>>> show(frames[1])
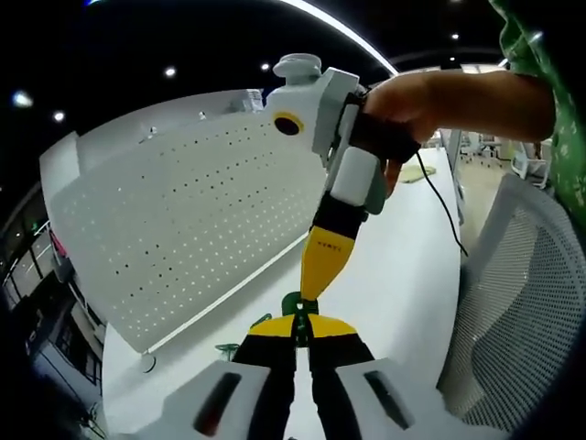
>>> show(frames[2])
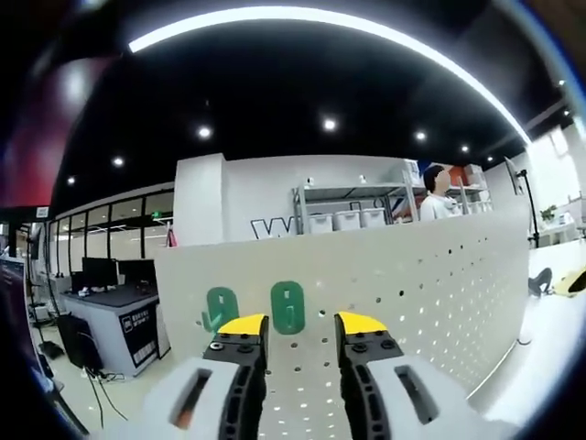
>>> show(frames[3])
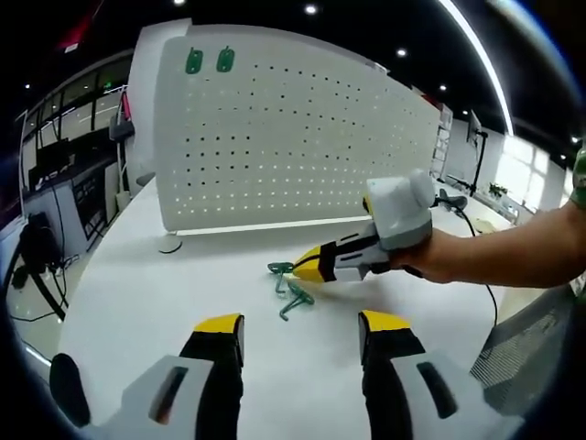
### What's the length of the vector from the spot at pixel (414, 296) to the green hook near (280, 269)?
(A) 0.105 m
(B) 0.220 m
B

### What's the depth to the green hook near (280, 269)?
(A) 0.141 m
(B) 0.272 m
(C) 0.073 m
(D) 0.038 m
B

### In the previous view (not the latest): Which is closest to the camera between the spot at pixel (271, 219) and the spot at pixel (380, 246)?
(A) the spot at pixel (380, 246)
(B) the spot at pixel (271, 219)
A

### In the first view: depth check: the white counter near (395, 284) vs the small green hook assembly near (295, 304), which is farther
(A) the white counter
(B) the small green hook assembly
A

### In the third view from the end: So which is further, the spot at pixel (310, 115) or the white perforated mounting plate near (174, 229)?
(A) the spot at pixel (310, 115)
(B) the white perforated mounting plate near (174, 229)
B

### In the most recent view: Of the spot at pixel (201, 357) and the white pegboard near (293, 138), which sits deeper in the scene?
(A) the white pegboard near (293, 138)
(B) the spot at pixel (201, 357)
A

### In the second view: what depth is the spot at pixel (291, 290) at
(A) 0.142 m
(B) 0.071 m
A

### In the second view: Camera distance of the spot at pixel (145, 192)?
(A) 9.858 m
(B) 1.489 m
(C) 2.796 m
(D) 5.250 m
C

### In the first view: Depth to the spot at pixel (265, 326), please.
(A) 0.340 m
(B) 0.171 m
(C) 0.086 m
C

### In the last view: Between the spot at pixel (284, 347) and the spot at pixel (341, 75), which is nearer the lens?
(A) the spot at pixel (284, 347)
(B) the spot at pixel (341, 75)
A

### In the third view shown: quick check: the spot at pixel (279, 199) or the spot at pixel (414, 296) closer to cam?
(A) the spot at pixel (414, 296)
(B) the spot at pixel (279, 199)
A

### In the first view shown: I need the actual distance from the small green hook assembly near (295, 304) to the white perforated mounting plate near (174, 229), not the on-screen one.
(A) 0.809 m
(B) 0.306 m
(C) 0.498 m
B

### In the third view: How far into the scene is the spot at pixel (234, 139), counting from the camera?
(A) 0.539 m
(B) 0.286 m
B

